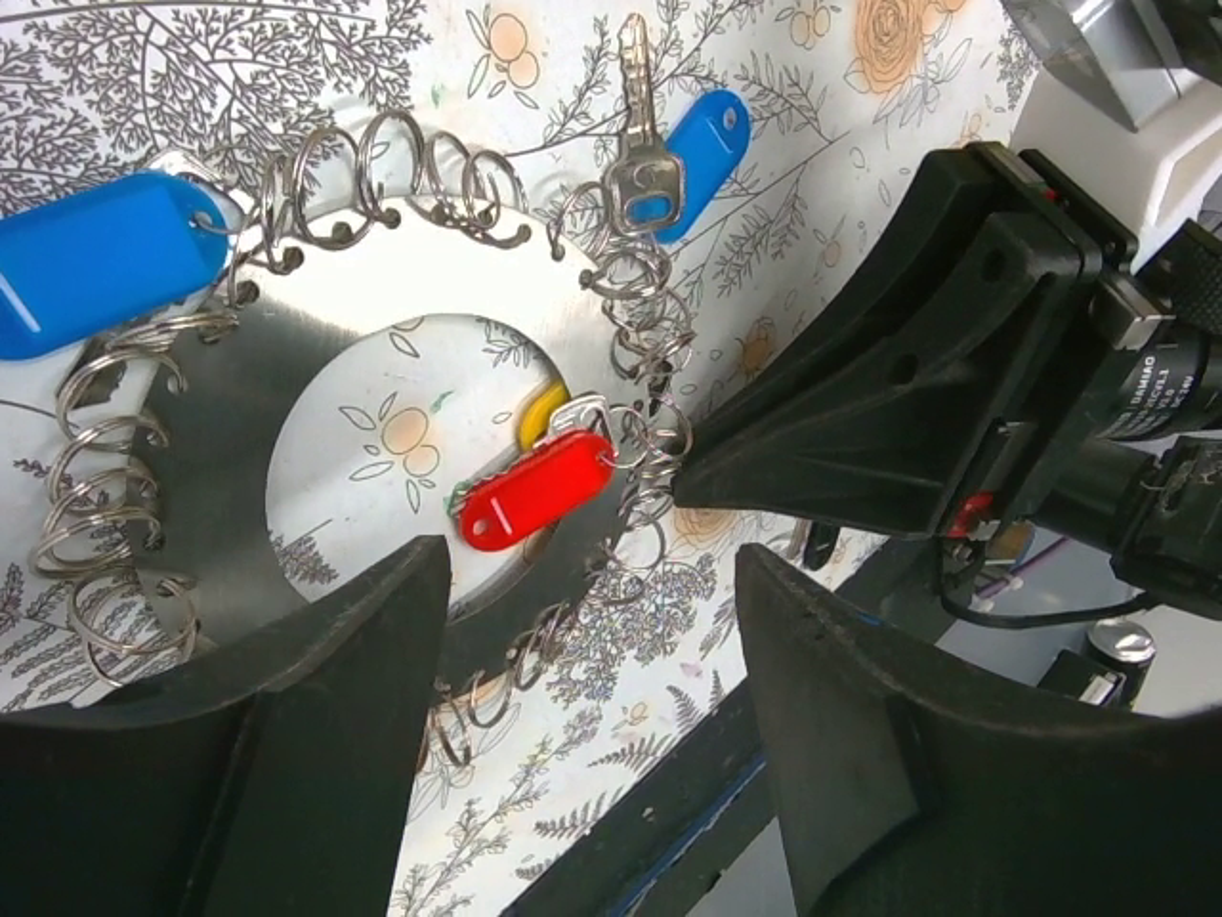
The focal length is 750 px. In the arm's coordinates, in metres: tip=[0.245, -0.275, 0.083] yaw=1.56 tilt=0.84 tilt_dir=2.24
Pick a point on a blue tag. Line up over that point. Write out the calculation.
Blue tag: at (96, 258)
Spot straight below the gripper: (429, 461)
Offset right in the image ≈ -0.065 m
Offset up in the image ≈ 0.057 m
Image right, in the arm's axes = (cos(yaw), sin(yaw)) = (cos(1.56), sin(1.56)) = (0.011, 1.000)
Image up, in the arm's axes = (-sin(yaw), cos(yaw)) = (-1.000, 0.011)
Move = offset right × image right + offset up × image up = -0.065 × (0.011, 1.000) + 0.057 × (-1.000, 0.011) = (-0.058, -0.064) m
New position = tip + move = (0.245, -0.275) + (-0.058, -0.064) = (0.187, -0.339) m
Distance to move = √((-0.058)² + (-0.064)²) = 0.086 m
Already lined up (within 0.02 m)? 0.086 ≥ 0.02, so no
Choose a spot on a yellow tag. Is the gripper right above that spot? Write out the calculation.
Yellow tag: at (537, 415)
Spot straight below the gripper: (429, 461)
Offset right in the image ≈ 0.033 m
Offset up in the image ≈ 0.005 m
Image right, in the arm's axes = (cos(yaw), sin(yaw)) = (cos(1.56), sin(1.56)) = (0.011, 1.000)
Image up, in the arm's axes = (-sin(yaw), cos(yaw)) = (-1.000, 0.011)
Move = offset right × image right + offset up × image up = 0.033 × (0.011, 1.000) + 0.005 × (-1.000, 0.011) = (-0.005, 0.033) m
New position = tip + move = (0.245, -0.275) + (-0.005, 0.033) = (0.240, -0.242) m
Distance to move = √((-0.005)² + 0.033²) = 0.033 m
Lined up (within 0.02 m)? 0.033 ≥ 0.02, so no
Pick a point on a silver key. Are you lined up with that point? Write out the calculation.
Silver key: at (642, 180)
Spot straight below the gripper: (429, 461)
Offset right in the image ≈ 0.068 m
Offset up in the image ≈ 0.067 m
Image right, in the arm's axes = (cos(yaw), sin(yaw)) = (cos(1.56), sin(1.56)) = (0.011, 1.000)
Image up, in the arm's axes = (-sin(yaw), cos(yaw)) = (-1.000, 0.011)
Move = offset right × image right + offset up × image up = 0.068 × (0.011, 1.000) + 0.067 × (-1.000, 0.011) = (-0.066, 0.069) m
New position = tip + move = (0.245, -0.275) + (-0.066, 0.069) = (0.179, -0.206) m
Distance to move = √((-0.066)² + 0.069²) = 0.095 m
Lined up (within 0.02 m)? 0.095 ≥ 0.02, so no
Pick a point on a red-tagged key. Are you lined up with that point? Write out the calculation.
Red-tagged key: at (562, 476)
Spot straight below the gripper: (429, 461)
Offset right in the image ≈ 0.034 m
Offset up in the image ≈ -0.011 m
Image right, in the arm's axes = (cos(yaw), sin(yaw)) = (cos(1.56), sin(1.56)) = (0.011, 1.000)
Image up, in the arm's axes = (-sin(yaw), cos(yaw)) = (-1.000, 0.011)
Move = offset right × image right + offset up × image up = 0.034 × (0.011, 1.000) + (-0.011) × (-1.000, 0.011) = (0.011, 0.034) m
New position = tip + move = (0.245, -0.275) + (0.011, 0.034) = (0.256, -0.241) m
Distance to move = √(0.011² + 0.034²) = 0.036 m
Lined up (within 0.02 m)? 0.036 ≥ 0.02, so no
